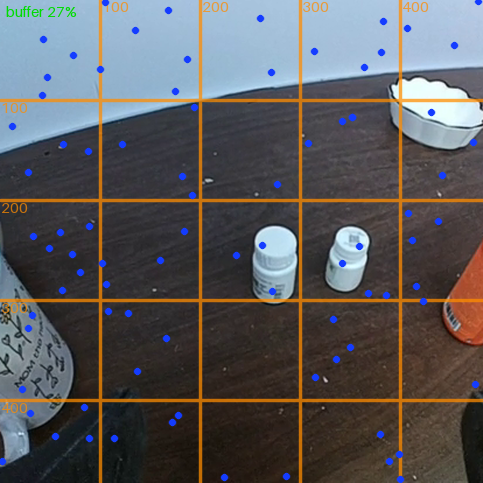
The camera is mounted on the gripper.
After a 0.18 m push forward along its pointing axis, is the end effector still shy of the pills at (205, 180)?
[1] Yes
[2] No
1
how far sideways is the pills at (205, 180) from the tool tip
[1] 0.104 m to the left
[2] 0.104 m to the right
1
